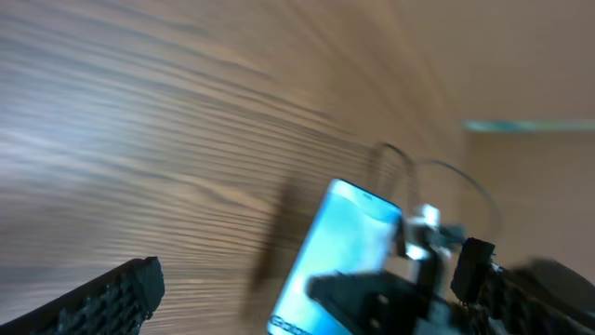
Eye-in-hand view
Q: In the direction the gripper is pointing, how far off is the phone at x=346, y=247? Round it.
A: 6 in
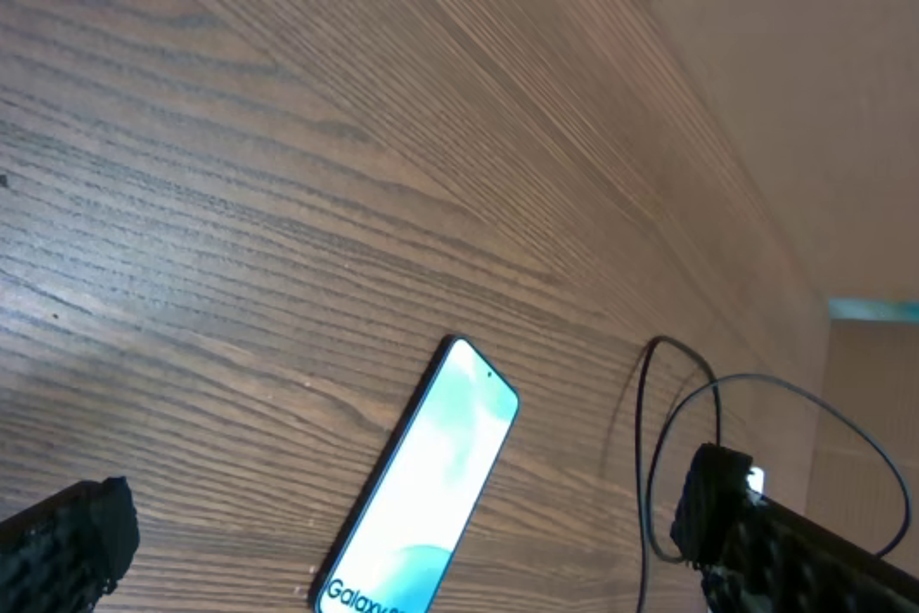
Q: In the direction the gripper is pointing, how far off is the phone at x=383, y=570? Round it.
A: 5 in
